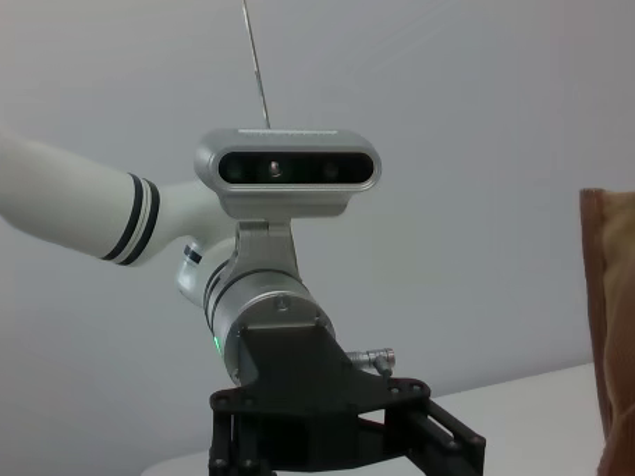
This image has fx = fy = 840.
What's the z-distance of pixel [566, 96] from the camera? Use centimeters.
about 88.2 cm
What's the z-distance of pixel [468, 81] from the camera? Use centimeters.
about 86.8 cm
Distance from camera to pixel [430, 134]: does it exceed 60 cm? (yes/no)
yes
Camera-wise, pixel [634, 7] or pixel [623, 302], which is closer?
pixel [623, 302]
Pixel [156, 432]: more than 100 cm from the lens or not? (yes/no)
no
In this picture, how far from the camera is pixel [6, 226]? Use centimeters.
about 82.4 cm
What distance separates pixel [430, 134] from pixel [566, 96]? Use centimeters.
about 14.6 cm
Pixel [634, 7] to pixel [623, 302], how far? Use centimeters.
about 61.5 cm
